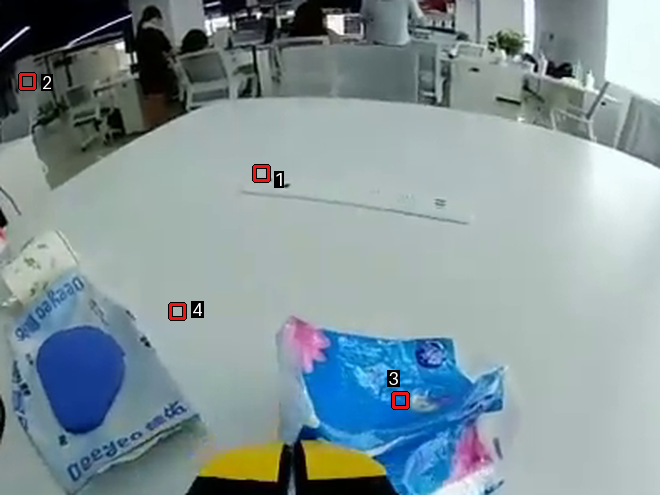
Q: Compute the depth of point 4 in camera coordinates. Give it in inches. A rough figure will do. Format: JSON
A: {"result_in": 11}
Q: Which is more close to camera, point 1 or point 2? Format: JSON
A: {"result": "point 1"}
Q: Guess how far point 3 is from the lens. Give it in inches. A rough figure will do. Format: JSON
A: {"result_in": 5}
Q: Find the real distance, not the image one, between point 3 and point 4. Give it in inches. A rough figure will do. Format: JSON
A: {"result_in": 8}
